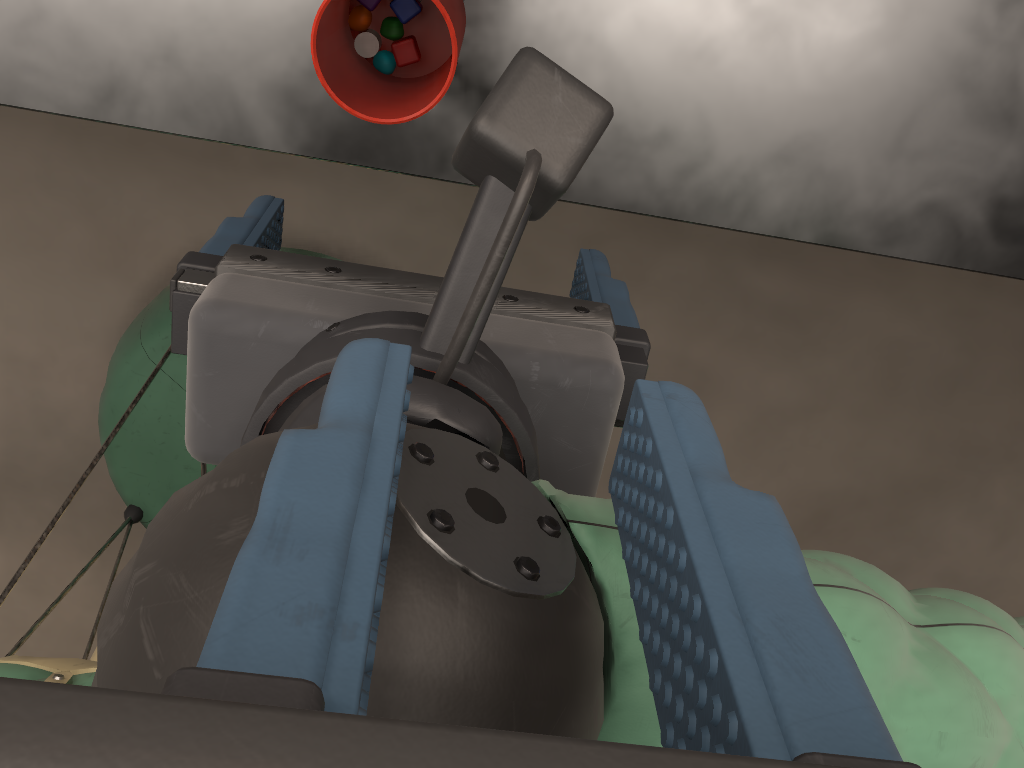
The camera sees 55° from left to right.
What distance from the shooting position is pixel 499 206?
20.7cm

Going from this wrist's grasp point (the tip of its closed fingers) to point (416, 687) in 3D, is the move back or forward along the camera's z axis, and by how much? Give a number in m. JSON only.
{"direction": "back", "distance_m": 0.018}

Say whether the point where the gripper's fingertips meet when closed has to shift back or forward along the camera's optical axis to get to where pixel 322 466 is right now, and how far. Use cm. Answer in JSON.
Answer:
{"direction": "back", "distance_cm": 4.1}

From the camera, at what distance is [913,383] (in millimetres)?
1654

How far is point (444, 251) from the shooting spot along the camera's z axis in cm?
154.0

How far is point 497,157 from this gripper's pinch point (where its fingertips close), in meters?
0.068

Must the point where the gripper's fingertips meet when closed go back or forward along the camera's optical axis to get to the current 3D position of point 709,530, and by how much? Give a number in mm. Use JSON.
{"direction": "back", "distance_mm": 37}

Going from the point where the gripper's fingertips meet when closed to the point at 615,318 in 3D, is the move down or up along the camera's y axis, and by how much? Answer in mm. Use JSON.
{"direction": "up", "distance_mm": 26}

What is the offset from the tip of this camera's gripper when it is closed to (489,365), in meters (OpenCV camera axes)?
(-0.005, -0.009, 0.071)

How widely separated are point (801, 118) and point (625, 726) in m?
0.506

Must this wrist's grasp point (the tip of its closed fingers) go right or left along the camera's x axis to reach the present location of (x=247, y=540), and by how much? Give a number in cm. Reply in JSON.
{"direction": "left", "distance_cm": 2.7}

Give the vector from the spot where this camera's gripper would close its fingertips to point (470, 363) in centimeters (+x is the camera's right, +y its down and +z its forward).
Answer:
(-1.0, -1.0, 6.5)

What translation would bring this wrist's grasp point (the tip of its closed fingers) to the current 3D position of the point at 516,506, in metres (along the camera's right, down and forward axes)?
(0.000, 0.016, 0.013)

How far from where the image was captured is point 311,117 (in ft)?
1.968

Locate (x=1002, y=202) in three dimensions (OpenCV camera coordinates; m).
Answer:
(0.315, -0.116, 0.628)

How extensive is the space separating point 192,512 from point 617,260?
1.429 metres

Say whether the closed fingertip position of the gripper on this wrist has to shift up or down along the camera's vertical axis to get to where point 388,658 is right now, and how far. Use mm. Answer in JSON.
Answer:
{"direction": "down", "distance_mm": 33}

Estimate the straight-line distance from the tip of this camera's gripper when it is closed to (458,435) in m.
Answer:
0.023

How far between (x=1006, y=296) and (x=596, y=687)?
1.635 m

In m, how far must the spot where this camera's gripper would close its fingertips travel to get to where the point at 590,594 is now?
0.037
